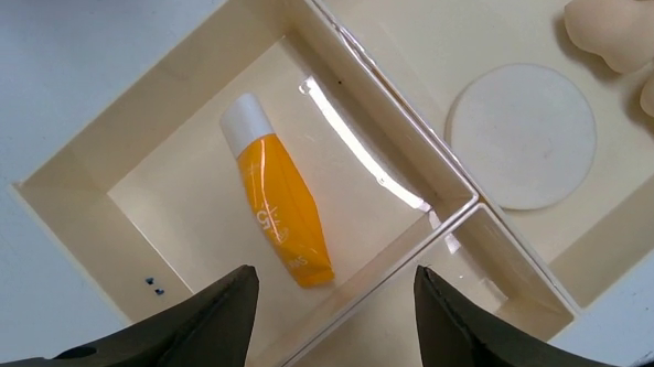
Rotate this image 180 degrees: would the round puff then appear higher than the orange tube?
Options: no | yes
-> no
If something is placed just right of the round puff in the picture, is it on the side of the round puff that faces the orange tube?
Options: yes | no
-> no
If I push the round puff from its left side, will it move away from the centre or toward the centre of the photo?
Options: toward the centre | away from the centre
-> away from the centre
